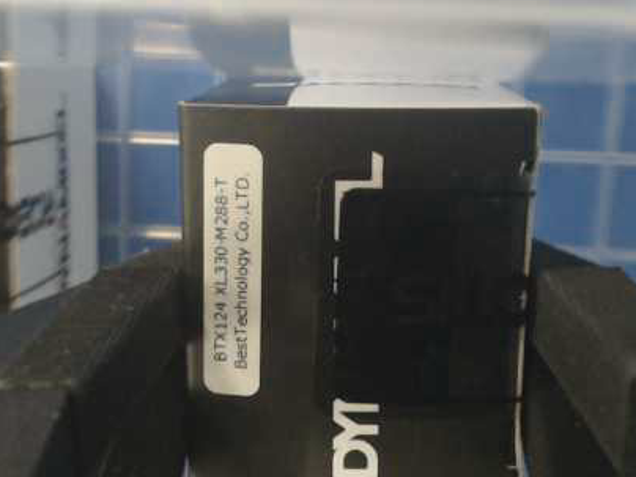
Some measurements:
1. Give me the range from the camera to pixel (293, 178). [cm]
Roughly 13.0 centimetres.
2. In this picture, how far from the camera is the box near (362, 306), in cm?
Roughly 13.2 centimetres.
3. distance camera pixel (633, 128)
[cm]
Somewhere near 23.3 centimetres.
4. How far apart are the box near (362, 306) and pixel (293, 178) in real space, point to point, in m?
0.019 metres
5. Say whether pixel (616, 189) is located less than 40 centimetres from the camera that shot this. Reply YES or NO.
YES
